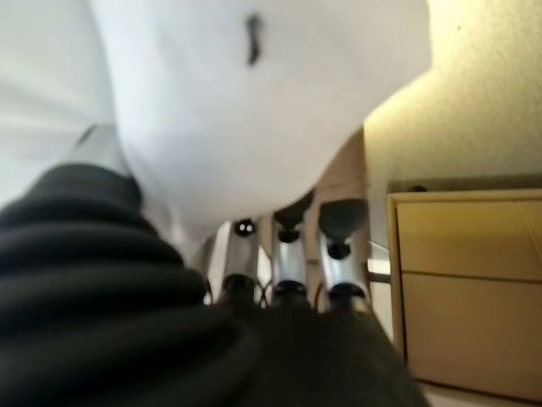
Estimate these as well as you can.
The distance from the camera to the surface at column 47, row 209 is 2.4 in.
